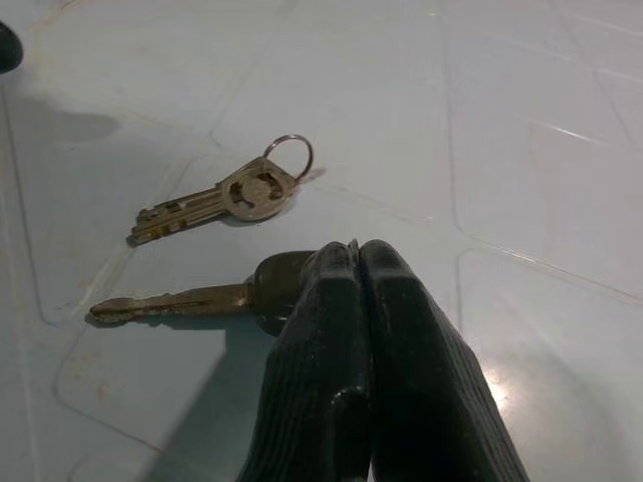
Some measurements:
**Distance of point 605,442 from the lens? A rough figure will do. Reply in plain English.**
Point 605,442 sits about 12cm away.

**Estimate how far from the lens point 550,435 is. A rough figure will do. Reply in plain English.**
It's roughly 12cm from the lens.

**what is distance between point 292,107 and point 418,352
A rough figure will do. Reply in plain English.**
Close to 16cm.

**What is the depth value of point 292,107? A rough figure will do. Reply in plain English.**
Around 20cm.

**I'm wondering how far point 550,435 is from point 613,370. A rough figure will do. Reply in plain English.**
Straight line: 4cm.

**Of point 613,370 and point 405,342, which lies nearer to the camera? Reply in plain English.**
Point 405,342, I think.

